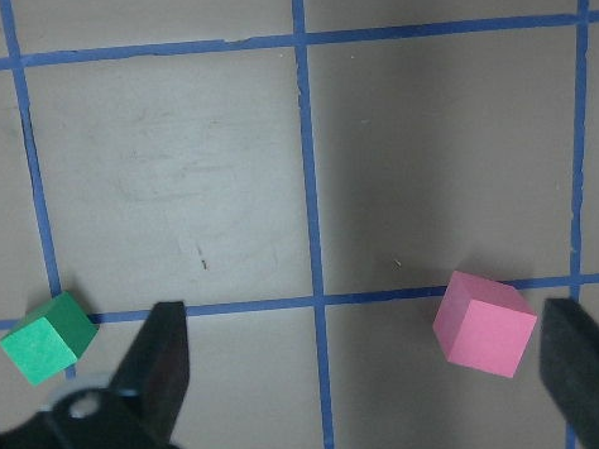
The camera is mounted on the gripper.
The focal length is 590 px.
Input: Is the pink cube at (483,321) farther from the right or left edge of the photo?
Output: Left
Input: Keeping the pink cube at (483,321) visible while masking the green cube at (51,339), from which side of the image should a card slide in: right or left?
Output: Left
